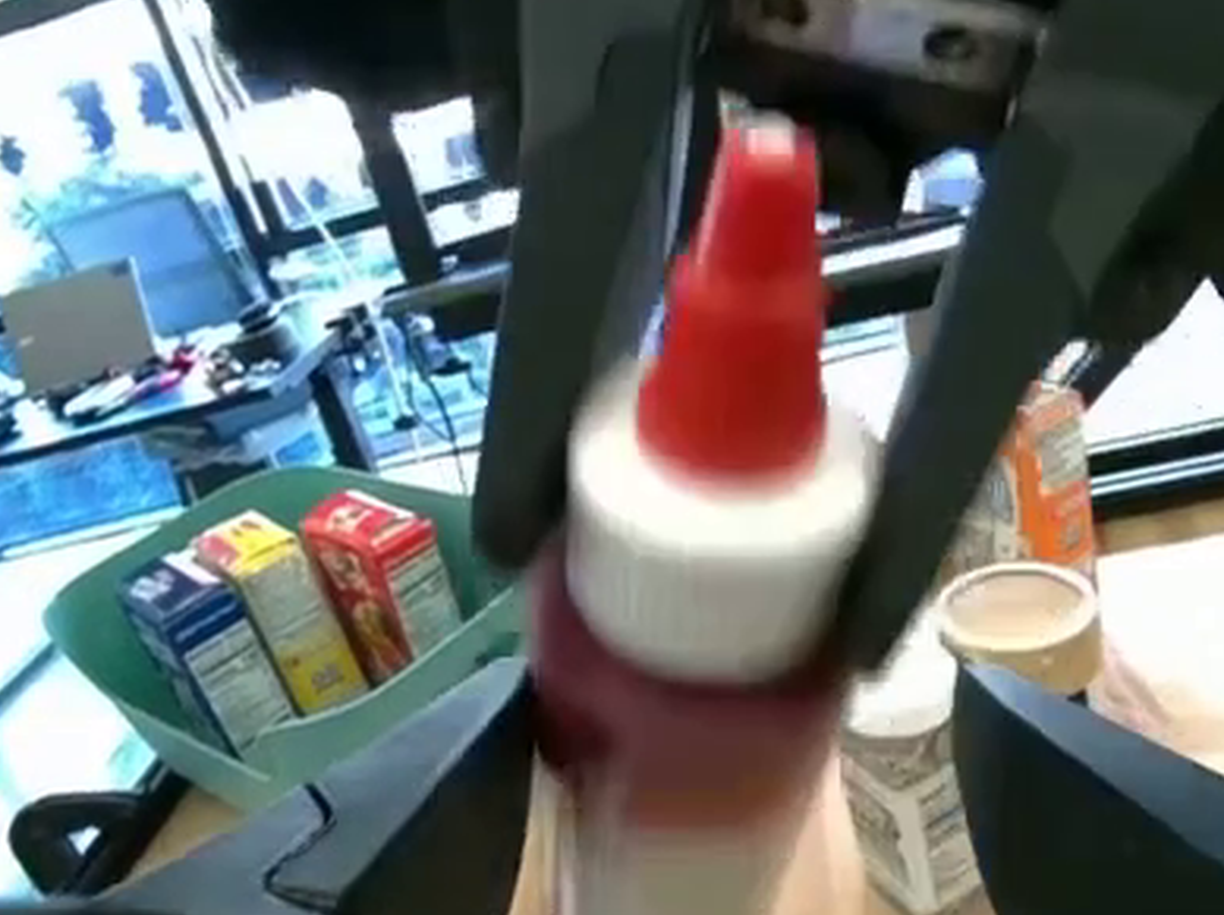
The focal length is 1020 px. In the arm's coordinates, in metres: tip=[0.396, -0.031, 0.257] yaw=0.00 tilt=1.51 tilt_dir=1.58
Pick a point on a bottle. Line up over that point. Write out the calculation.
Bottle: at (690, 687)
Where the gripper would land: (742, 706)
Gap right in the image ≈ -0.003 m
Gap up in the image ≈ -0.017 m
Image right, in the arm's axes = (cos(yaw), sin(yaw)) = (cos(0.00), sin(0.00)) = (1.000, 0.000)
Image up, in the arm's axes = (-sin(yaw), cos(yaw)) = (0.000, 1.000)
Move = gap right * image right + gap up * image up = -0.003 * (1.000, 0.000) + (-0.017) * (0.000, 1.000) = (-0.003, -0.017) m
New position = tip + move = (0.396, -0.031) + (-0.003, -0.017) = (0.393, -0.048) m
Distance to move = sqrt((-0.003)^2 + (-0.017)^2) = 0.017 m
Lined up to begin with (within 0.02 m)? 0.017 < 0.02, so yes
